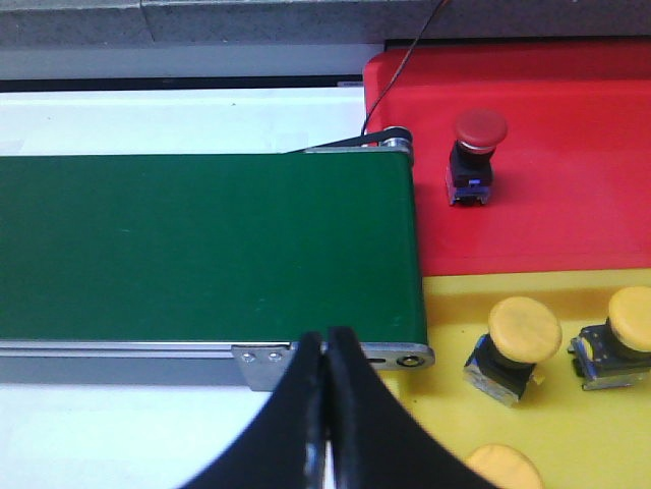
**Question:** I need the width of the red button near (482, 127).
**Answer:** About 0.036 m

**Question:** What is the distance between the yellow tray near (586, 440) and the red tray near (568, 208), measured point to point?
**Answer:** About 0.179 m

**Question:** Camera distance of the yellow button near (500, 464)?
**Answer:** About 0.231 m

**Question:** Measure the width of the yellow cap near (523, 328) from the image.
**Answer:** About 0.035 m

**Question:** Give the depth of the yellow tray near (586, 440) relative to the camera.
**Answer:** About 0.303 m

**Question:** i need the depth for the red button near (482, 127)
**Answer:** About 0.358 m

